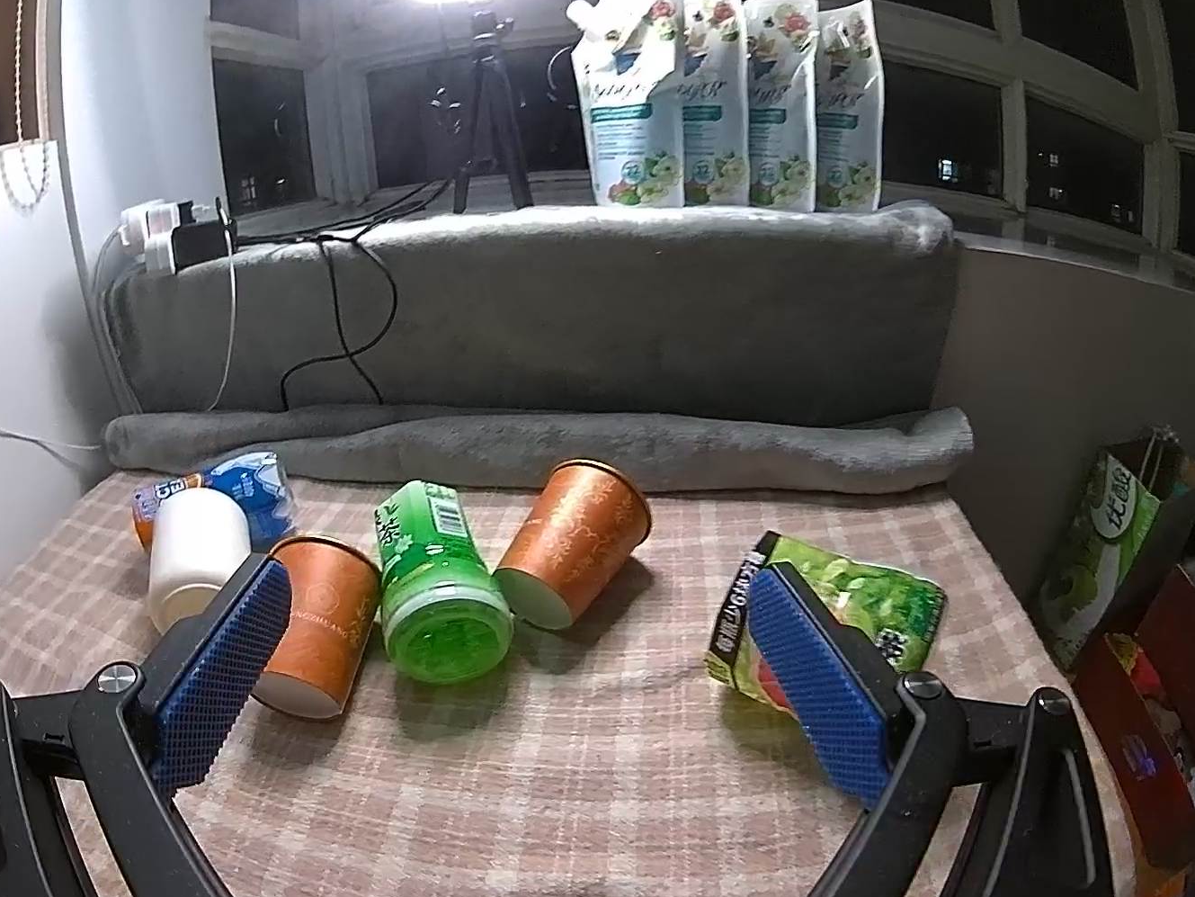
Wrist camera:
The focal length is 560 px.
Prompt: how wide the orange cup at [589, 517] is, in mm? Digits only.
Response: 58

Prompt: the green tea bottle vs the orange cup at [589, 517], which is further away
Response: orange cup

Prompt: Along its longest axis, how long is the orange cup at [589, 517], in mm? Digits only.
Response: 100

